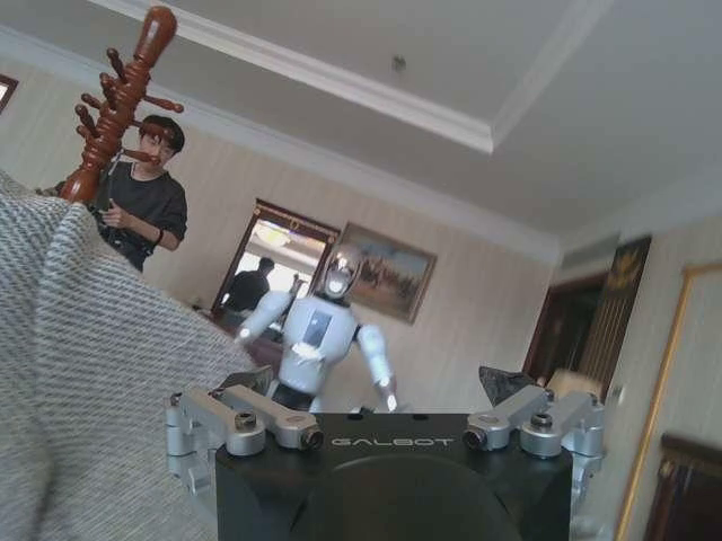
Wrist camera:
Between the spot at x=77, y=156 and the spot at x=193, y=40, the one lying at greater depth is the spot at x=77, y=156.
In terms of distance to the camera, between the spot at x=284, y=254 and the spot at x=613, y=207 the larger belongs to the spot at x=284, y=254.
The depth of the spot at x=201, y=85 is three hundred forty-five centimetres.
From the lens, the spot at x=533, y=257 is about three hundred seventy-four centimetres away.
From the viewpoint of this photo, the spot at x=397, y=79 is two hundred sixty-six centimetres away.
